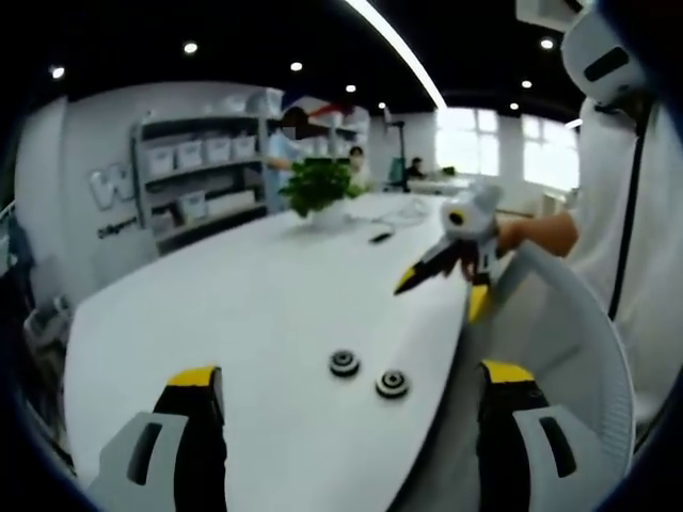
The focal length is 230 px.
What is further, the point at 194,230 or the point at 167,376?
the point at 194,230

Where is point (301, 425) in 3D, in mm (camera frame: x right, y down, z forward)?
(-54, 198, 221)

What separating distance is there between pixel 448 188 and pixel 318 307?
3216mm

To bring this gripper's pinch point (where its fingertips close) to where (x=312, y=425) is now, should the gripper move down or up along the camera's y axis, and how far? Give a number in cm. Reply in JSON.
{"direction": "down", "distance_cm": 13.8}

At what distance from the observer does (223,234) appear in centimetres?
110.5

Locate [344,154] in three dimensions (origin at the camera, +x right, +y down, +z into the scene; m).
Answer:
(-0.040, -2.034, 3.952)

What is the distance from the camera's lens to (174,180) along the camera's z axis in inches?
76.64

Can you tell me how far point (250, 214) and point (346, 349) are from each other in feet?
9.70

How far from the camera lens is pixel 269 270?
0.64m

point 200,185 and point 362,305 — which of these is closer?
point 362,305

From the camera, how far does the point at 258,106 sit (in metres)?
2.11

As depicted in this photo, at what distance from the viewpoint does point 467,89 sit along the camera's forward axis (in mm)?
2926

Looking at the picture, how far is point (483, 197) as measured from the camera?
0.862 feet

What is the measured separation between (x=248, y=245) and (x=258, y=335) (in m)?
0.58

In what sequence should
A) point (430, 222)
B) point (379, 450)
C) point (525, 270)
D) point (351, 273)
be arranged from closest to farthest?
point (379, 450), point (525, 270), point (351, 273), point (430, 222)

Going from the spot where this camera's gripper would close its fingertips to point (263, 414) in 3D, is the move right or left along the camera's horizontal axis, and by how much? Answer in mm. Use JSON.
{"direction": "left", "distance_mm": 111}

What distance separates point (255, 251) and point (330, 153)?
3.33 meters

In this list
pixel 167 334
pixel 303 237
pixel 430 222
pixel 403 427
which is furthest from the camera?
pixel 430 222

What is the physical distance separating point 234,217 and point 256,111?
1.39m

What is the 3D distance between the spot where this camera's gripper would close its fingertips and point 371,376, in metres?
0.21

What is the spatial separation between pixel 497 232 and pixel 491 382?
0.971 feet

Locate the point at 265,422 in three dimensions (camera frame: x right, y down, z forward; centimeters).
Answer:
(-10.1, 20.1, 21.9)

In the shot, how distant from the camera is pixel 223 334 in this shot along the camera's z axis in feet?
1.24

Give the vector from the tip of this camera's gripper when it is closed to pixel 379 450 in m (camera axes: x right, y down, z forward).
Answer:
(0.033, 0.150, 0.069)

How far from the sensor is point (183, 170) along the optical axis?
62.59 inches

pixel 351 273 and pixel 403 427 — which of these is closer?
pixel 403 427

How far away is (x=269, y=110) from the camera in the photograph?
2.23 metres
